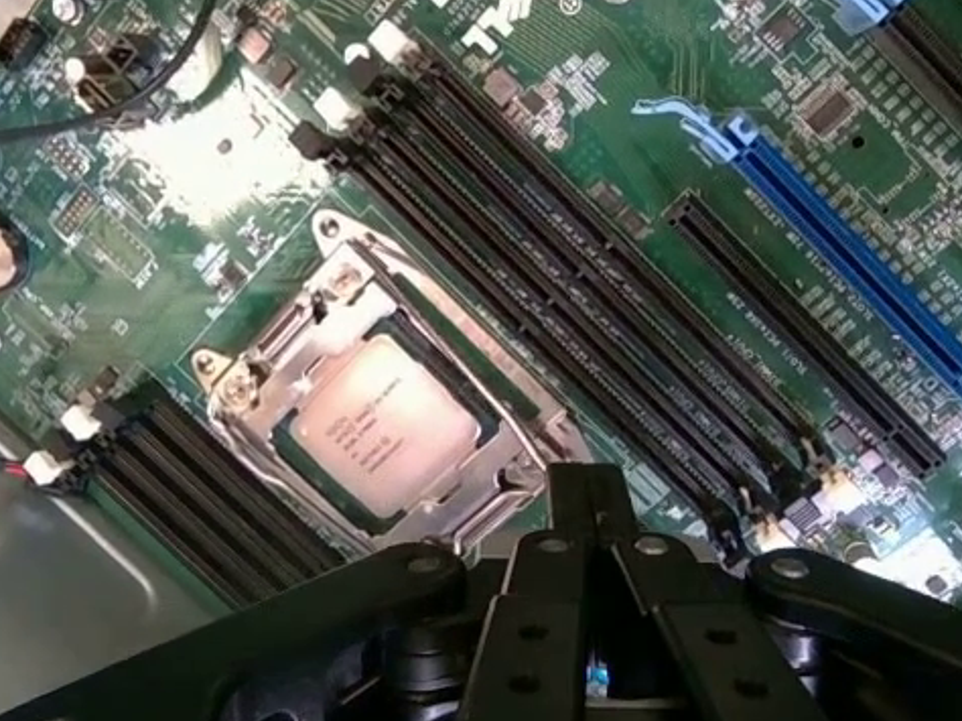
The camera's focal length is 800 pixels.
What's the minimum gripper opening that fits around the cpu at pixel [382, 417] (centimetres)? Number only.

4.1

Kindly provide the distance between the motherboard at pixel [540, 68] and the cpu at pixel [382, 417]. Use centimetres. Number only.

9.8

